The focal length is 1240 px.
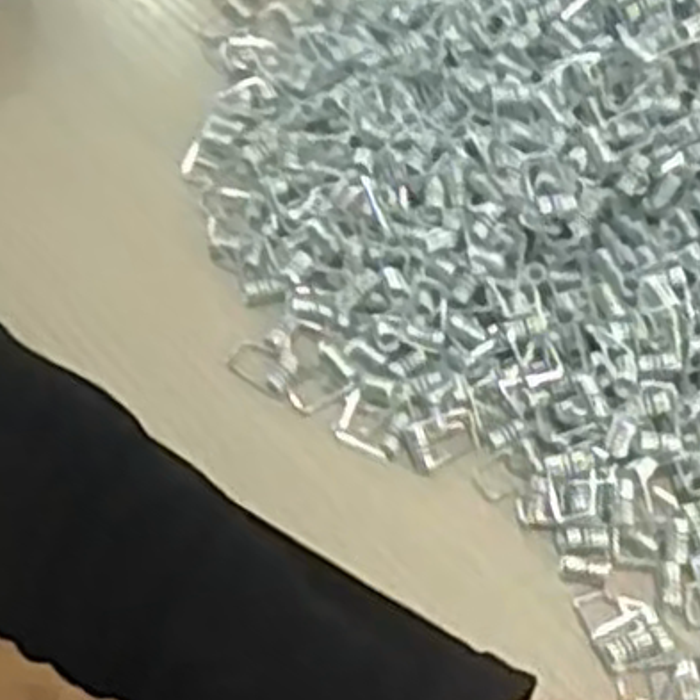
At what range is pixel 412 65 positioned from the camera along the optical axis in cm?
45.0

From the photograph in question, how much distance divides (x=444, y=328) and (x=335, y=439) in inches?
2.02

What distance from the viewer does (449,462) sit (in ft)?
1.269

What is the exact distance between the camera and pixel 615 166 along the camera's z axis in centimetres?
42.1

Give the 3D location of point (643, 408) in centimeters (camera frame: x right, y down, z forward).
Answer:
(9.0, 1.8, 38.3)

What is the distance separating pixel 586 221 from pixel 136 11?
20.0cm

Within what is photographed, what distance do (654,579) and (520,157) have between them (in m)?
0.145

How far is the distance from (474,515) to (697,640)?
0.073 metres

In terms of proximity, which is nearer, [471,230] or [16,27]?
[471,230]

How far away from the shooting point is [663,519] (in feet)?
1.221

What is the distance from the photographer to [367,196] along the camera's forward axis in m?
0.424

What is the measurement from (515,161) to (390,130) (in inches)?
1.78

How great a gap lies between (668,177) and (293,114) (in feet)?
0.438

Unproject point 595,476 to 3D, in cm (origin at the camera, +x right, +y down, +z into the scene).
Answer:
(7.4, 3.8, 37.7)

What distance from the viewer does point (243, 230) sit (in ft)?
1.406

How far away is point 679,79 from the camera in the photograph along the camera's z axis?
0.427 metres

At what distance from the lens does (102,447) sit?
335 mm

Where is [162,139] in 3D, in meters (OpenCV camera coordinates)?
(-0.069, -0.077, 0.462)

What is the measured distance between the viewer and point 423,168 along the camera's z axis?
1.398 ft

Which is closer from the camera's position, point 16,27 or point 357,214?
point 357,214
